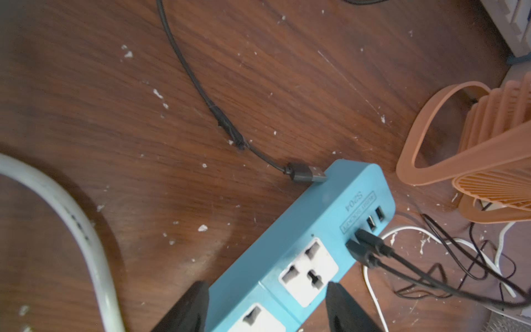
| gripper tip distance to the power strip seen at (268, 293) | 20 mm |
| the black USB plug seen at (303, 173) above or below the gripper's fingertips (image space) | above |
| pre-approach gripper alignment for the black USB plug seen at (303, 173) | right: 26 mm, then up: 29 mm |
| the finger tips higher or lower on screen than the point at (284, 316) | higher |
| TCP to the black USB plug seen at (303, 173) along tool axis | 53 mm |
